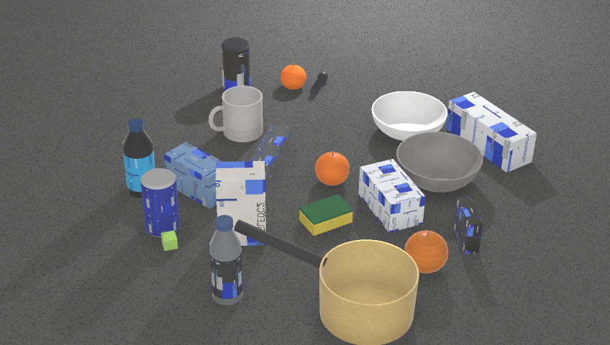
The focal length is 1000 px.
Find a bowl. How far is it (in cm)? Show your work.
Pixel: (439, 160)
Edge pixels: (397, 157), (481, 166)
Apparent span = sqrt((481 - 397)**2 + (166 - 157)**2) = 84 px
Actual span ~ 17.2 cm
Distance = focal length * actual span / apparent span = 1000 * 17.2 / 84 = 204.8 cm
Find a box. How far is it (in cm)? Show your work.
Pixel: (467, 225)
Edge pixels: (456, 198), (478, 250)
Apparent span = sqrt((478 - 456)**2 + (250 - 198)**2) = 56 px
Actual span ~ 10.8 cm
Distance = focal length * actual span / apparent span = 1000 * 10.8 / 56 = 192.9 cm
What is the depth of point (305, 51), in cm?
252.8
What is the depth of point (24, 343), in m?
1.684
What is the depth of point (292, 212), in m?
1.986
